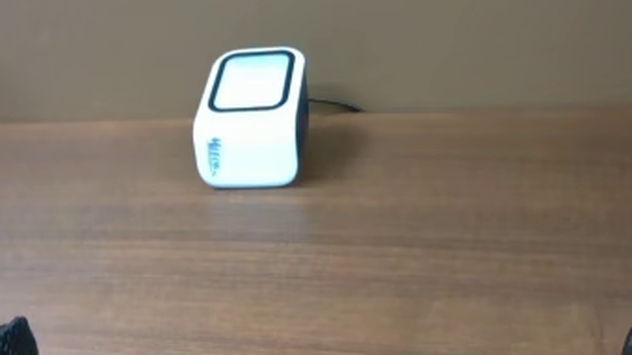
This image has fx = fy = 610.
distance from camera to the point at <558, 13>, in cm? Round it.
55 cm

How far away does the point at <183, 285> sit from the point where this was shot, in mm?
422 mm

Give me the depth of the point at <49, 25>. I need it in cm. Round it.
66 cm

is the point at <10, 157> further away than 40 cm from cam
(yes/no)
yes

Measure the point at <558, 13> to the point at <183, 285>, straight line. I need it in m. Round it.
0.41 m

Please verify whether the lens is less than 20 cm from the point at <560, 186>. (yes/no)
no

